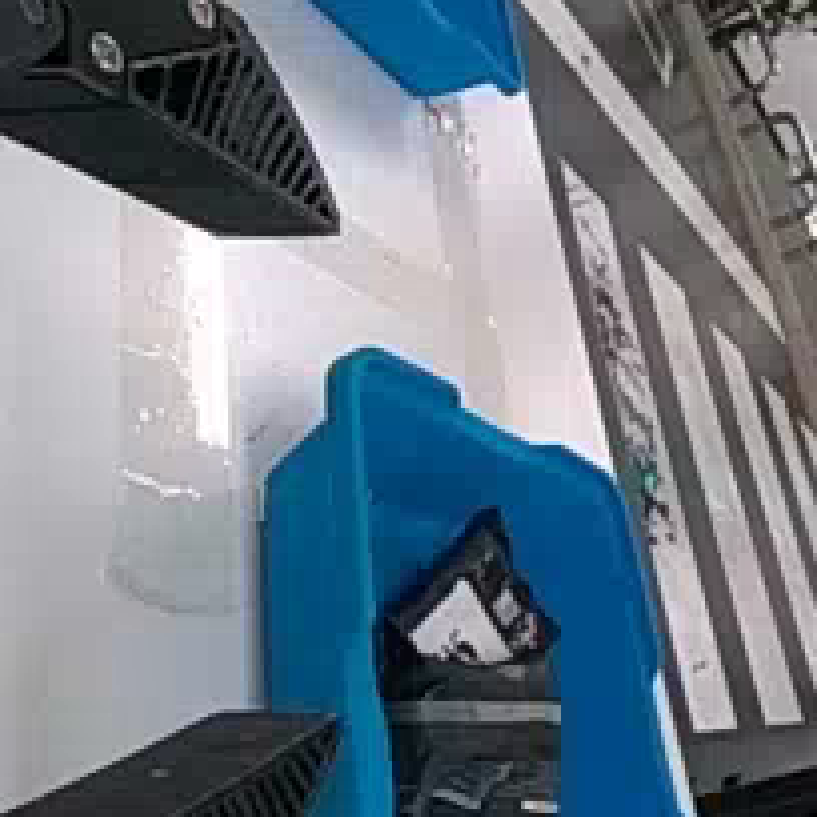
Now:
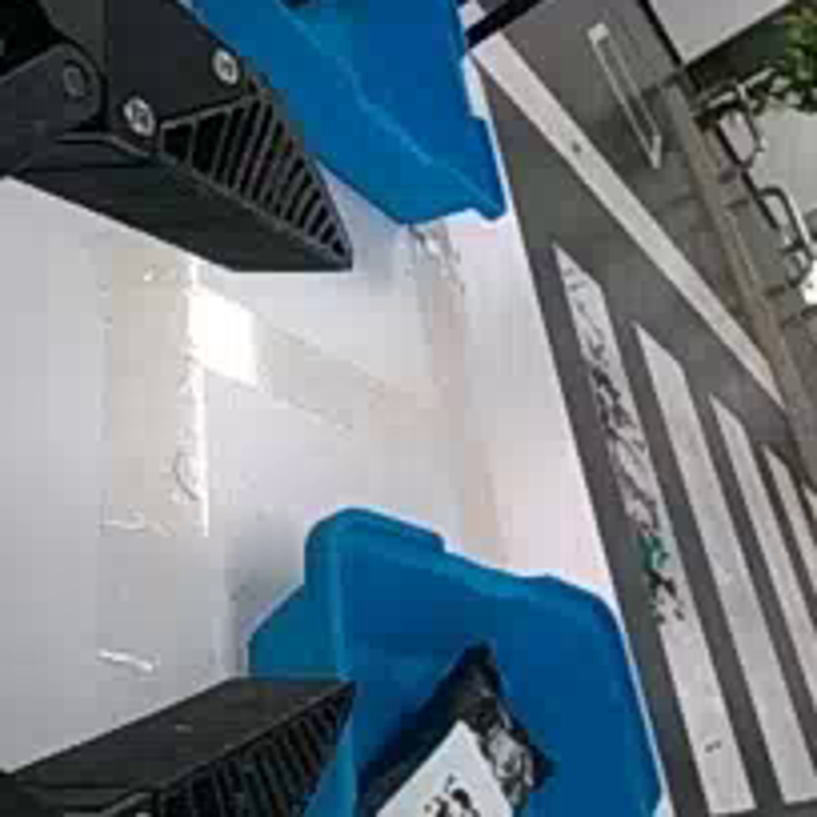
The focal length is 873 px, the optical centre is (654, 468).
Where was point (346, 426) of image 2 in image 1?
[360, 289]
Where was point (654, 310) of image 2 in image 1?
[659, 232]
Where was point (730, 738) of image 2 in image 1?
[716, 659]
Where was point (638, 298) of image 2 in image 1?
[643, 219]
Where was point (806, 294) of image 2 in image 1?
[812, 227]
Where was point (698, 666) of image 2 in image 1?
[688, 587]
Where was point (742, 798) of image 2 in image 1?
[725, 718]
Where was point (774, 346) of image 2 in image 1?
[777, 277]
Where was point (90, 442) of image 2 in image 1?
[109, 270]
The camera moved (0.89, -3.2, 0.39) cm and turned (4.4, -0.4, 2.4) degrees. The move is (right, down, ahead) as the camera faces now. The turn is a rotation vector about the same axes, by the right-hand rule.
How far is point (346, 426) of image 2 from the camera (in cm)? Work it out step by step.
Same point in image 1: (360, 289)
Lens distortion: small
Corrected for the turn = (360, 289) rotated by (-4.4, 0.4, -2.4) degrees = (365, 370)
Shift in y = 370 − 426 = -56 px
Pixels from centre = 370 − 468 = -98 px
Depth = (focal length × move down − pixels from centre × move ahead) ÷ shift = (873 × (-3.2) − (-98) × 0.39) ÷ (-56) = (-2793.6 − (-38.22)) ÷ (-56) = -2755.38 ÷ (-56) = 49.2 cm
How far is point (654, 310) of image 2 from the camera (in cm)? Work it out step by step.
Same point in image 1: (659, 232)
Lens distortion: small
Corrected for the turn = (659, 232) rotated by (-4.4, 0.4, -2.4) degrees = (657, 302)
Shift in y = 302 − 310 = -8 px, too small to triangulate
Depth by eye ≈ 467.5 cm
